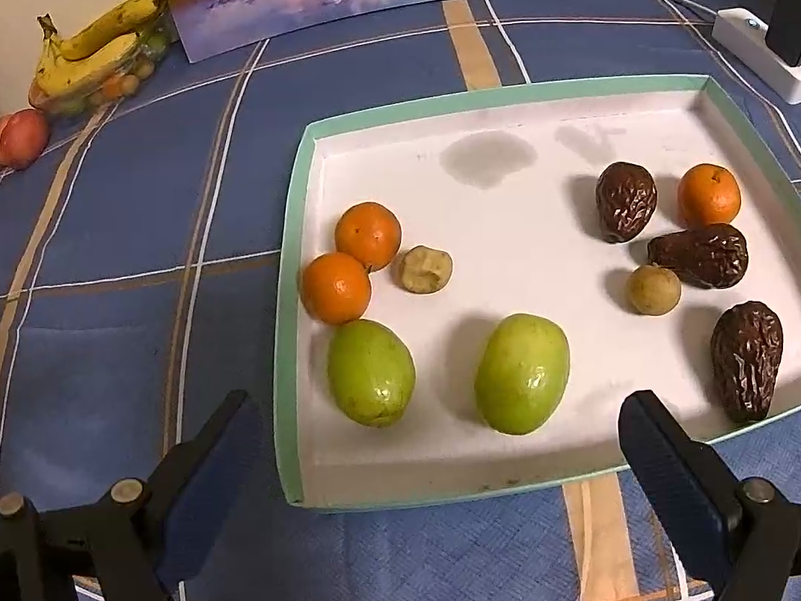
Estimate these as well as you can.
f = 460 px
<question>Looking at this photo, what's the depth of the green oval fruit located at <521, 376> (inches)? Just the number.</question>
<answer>7.0</answer>
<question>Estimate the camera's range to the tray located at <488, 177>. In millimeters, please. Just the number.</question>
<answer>279</answer>
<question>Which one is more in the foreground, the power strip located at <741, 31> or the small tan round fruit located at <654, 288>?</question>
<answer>small tan round fruit</answer>
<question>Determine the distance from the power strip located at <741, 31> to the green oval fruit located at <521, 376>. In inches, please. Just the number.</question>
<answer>15.3</answer>
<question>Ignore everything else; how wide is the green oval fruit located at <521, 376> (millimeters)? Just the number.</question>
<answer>37</answer>
